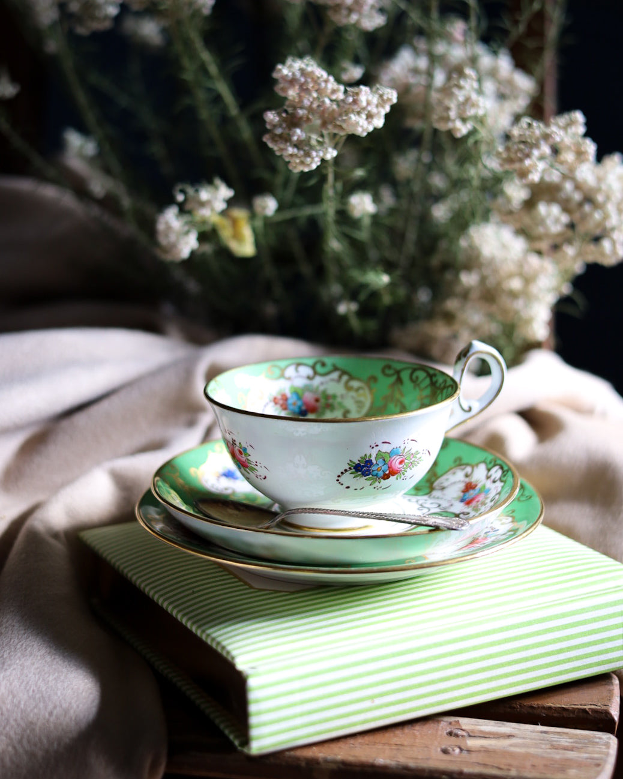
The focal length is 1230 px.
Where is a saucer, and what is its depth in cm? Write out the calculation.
Pixel: (351, 573)
Endpoints: (155, 536), (538, 523)
Size in pixels = sqrt((538 - 155)^2 + (536 - 523)^2) = 383 px
Physical size: about 14.8 cm
Distance = focal length * physical size / size in pixels = 1230 * 14.8 / 383 = 47.5 cm
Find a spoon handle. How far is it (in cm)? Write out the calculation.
Pixel: (376, 515)
Endpoints: (263, 523), (469, 523)
Size in pixels = 469 - 263 = 206 px
Physical size: about 8.0 cm
Distance = focal length * physical size / size in pixels = 1230 * 8.0 / 206 = 47.8 cm
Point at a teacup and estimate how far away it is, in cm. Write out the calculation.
Pixel: (344, 425)
Endpoints: (225, 441), (496, 397)
Size in pixels = sqrt((496 - 225)^2 + (441 - 397)^2) = 275 px
Physical size: about 11.2 cm
Distance = focal length * physical size / size in pixels = 1230 * 11.2 / 275 = 50.1 cm
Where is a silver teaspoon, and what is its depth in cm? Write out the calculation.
Pixel: (274, 517)
Endpoints: (197, 507), (468, 523)
Size in pixels = sqrt((468 - 197)^2 + (523 - 507)^2) = 271 px
Physical size: about 11.2 cm
Distance = focal length * physical size / size in pixels = 1230 * 11.2 / 271 = 50.8 cm
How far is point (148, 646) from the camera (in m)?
0.495
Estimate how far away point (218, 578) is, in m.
0.490
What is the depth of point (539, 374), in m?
0.693
